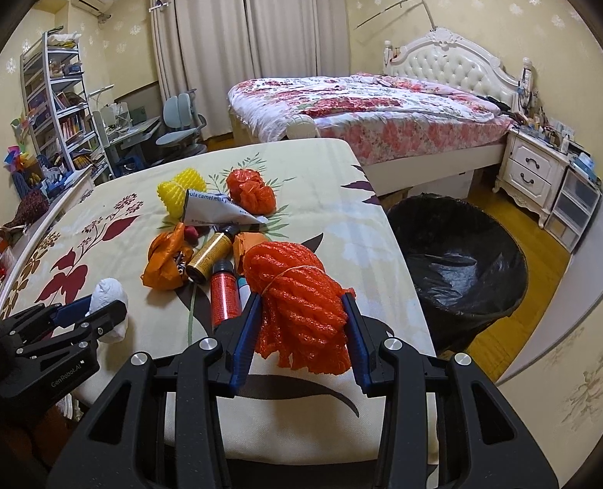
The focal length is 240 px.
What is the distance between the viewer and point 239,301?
181mm

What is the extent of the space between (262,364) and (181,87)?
3.070 m

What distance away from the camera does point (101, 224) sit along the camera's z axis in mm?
324

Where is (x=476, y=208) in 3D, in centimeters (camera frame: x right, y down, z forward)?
(34.1, -6.9, 36.9)

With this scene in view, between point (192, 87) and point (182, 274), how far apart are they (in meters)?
2.958

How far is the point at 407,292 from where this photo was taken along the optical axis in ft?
0.647

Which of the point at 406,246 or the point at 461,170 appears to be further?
the point at 461,170

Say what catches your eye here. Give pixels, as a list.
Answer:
- red foam net [300, 300]

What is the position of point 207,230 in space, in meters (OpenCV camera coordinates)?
(-0.113, -0.016, 0.271)

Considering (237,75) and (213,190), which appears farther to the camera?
(237,75)

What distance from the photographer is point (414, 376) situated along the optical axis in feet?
0.192

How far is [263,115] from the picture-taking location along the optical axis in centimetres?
77.6

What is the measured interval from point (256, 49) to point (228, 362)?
3208 mm

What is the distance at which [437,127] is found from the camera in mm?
875

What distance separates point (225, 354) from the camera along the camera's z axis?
0.073 meters

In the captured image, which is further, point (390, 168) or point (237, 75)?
point (237, 75)

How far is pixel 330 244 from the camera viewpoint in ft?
0.796
